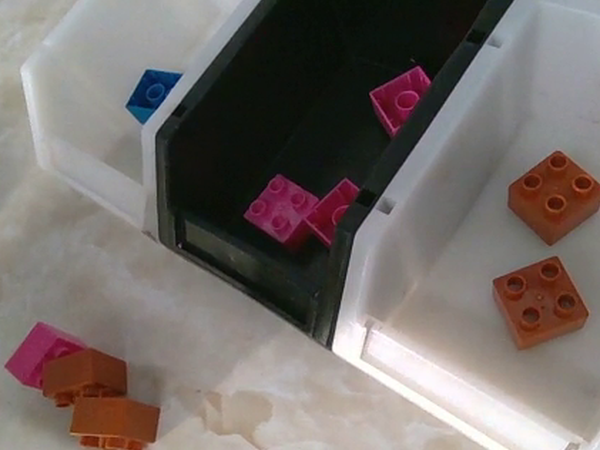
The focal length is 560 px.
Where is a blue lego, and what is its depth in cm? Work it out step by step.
Location: (157, 83)
Edges: (132, 114), (165, 71)
Size in the image = sqrt((165 - 132)^2 + (114 - 71)^2) = 54 px
Physical size: about 3.6 cm
Distance = focal length * physical size / size in the image = 560 * 3.6 / 54 = 37.3 cm
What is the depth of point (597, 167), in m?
0.285
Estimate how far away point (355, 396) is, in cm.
28.2
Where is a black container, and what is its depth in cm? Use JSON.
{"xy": [357, 14], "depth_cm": 31.8}
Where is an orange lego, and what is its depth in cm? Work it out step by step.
Location: (556, 195)
Edges: (527, 224), (582, 169)
Size in the image = sqrt((582 - 527)^2 + (224 - 169)^2) = 78 px
Physical size: about 3.6 cm
Distance = focal length * physical size / size in the image = 560 * 3.6 / 78 = 25.8 cm
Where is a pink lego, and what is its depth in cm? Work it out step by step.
Location: (46, 342)
Edges: (17, 379), (64, 331)
Size in the image = sqrt((64 - 17)^2 + (379 - 331)^2) = 67 px
Physical size: about 3.5 cm
Distance = focal length * physical size / size in the image = 560 * 3.5 / 67 = 29.3 cm
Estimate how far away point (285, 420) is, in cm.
28.7
